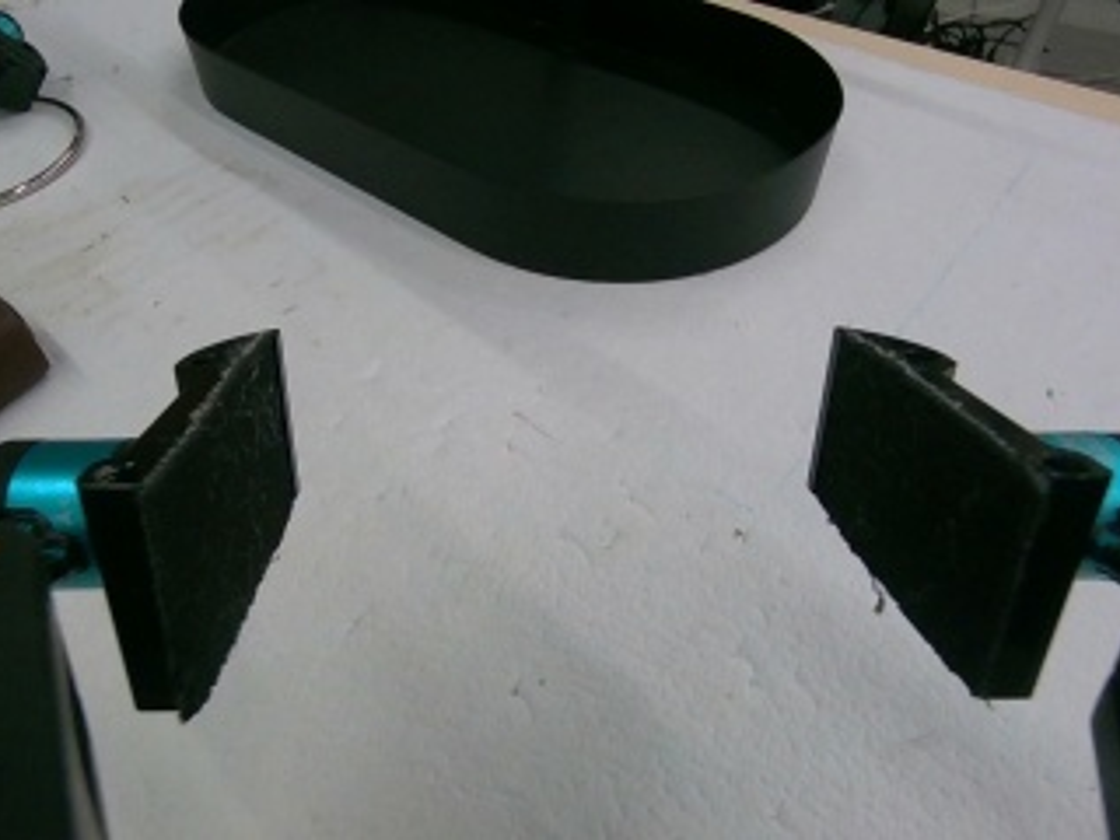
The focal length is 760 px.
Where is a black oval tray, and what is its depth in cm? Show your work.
Position in the image: (600, 134)
Edge pixels: (278, 140), (827, 140)
Apparent span = 827 - 278 = 549 px
Actual span: about 20.6 cm
Distance = focal length * actual span / apparent span = 760 * 20.6 / 549 = 28.5 cm
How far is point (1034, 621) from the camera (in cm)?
7.6
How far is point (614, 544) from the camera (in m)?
0.175
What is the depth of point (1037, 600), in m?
0.075
